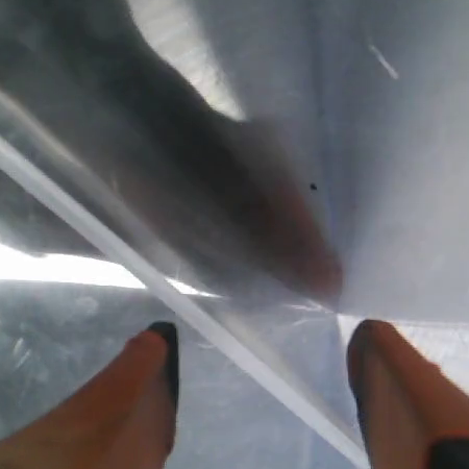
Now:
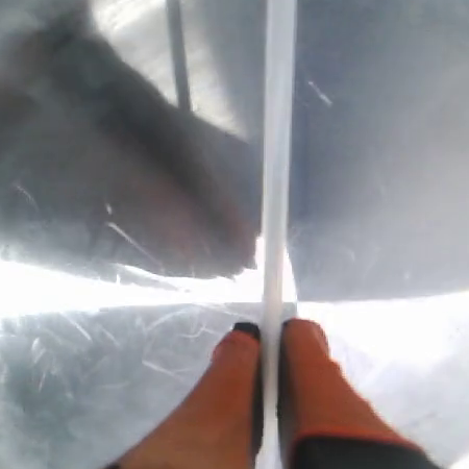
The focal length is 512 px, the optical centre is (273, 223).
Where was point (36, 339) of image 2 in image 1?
[20, 339]
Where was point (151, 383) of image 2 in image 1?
hidden
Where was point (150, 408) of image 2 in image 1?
hidden
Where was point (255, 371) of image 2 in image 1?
on the gripper
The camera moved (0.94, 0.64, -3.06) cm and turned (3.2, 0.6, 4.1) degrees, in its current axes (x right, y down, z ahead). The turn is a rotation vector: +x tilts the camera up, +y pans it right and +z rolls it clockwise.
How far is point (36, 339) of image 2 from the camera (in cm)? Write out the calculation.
Match in image 1: (20, 339)
Lens distortion: small
Corrected for the turn = (20, 339) rotated by (-3.2, -0.6, -4.1) degrees = (20, 389)
Parallax in y = 389 - 339 = 50 px
Pixels from centre = 389 - 223 = 166 px
Depth = (focal length * move down - pixels from centre * move ahead) / parallax = (512 * 0.64 - 166 * (-3.06)) / 50 = (327.68 - (-507.96)) / 50 = 835.64 / 50 = 16.7 cm
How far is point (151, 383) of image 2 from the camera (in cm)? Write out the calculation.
Match in image 1: hidden, so can't triangulate
Estimated depth: about 18.4 cm
